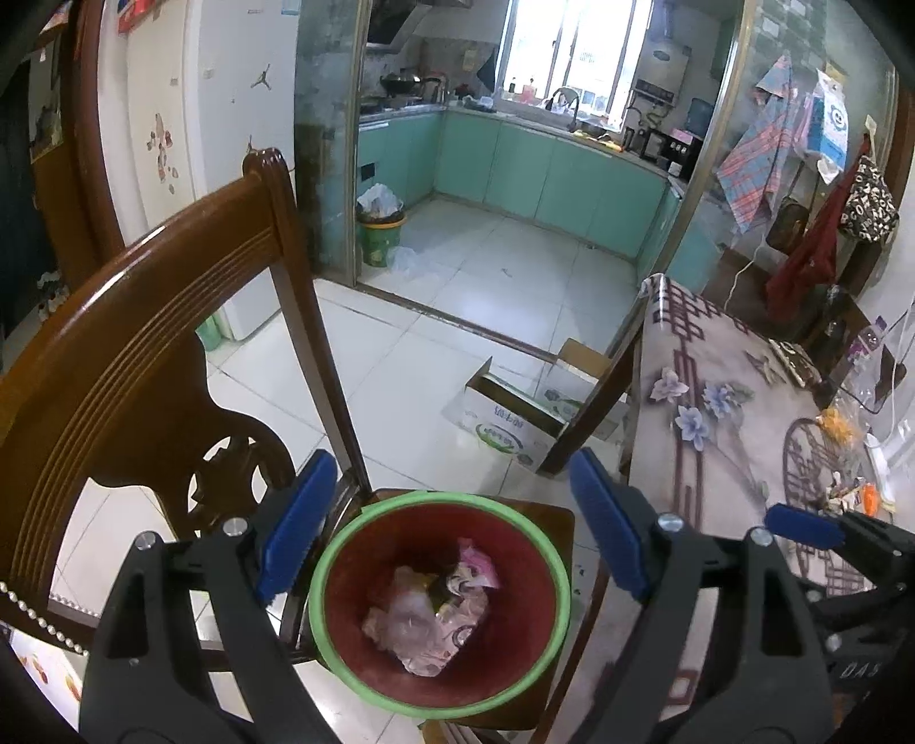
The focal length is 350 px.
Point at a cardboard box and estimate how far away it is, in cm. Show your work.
Location: (500, 414)
Opposite edges: (466, 384), (546, 454)
Size in pixels = sqrt((546 - 466)**2 + (454 - 384)**2) = 106 px
Actual size ~ 33.3 cm
Distance from the camera = focal length * actual size / size in pixels = 350 * 33.3 / 106 = 110.0 cm
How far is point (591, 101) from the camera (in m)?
2.153
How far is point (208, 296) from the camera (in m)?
0.216
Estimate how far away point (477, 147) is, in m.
2.243
